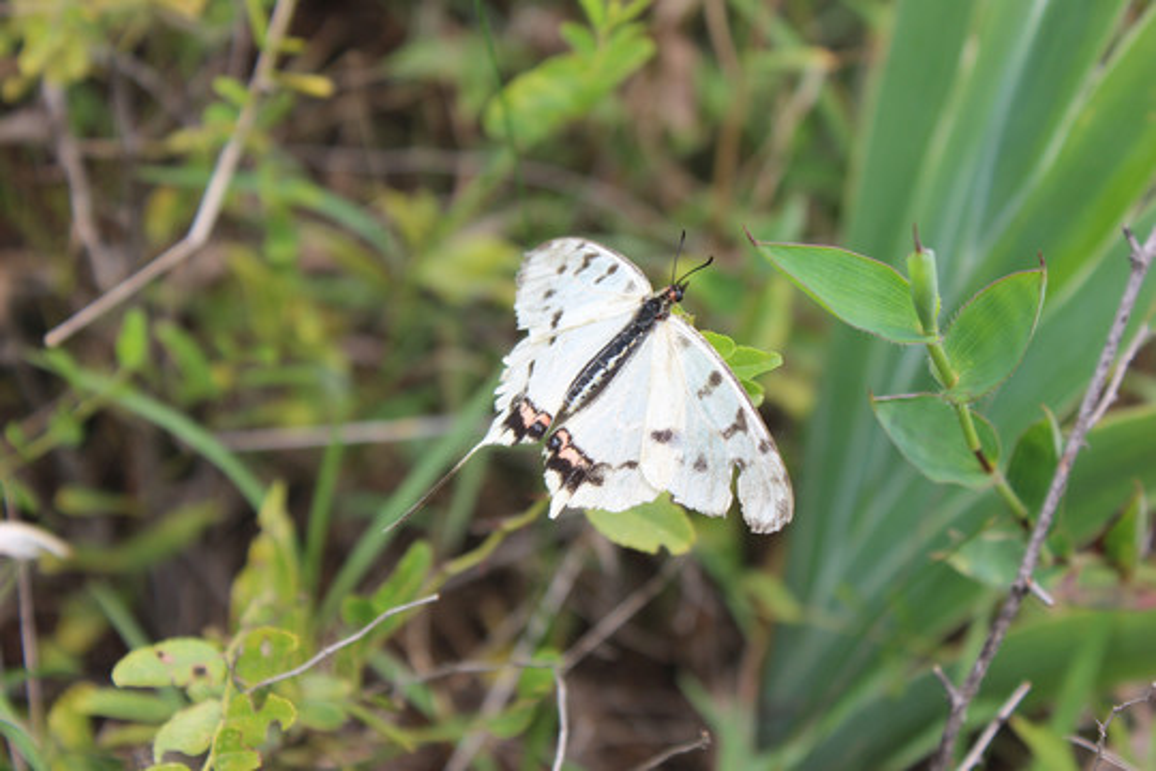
How broad is the butterfly at pixel (x=628, y=397)? No need to be exact.
Around 5 cm, I'd say.
From where this photo was taken, how far away is the broad green leaf at pixel (x=853, y=288)? No need to be exact.
22 cm, roughly.
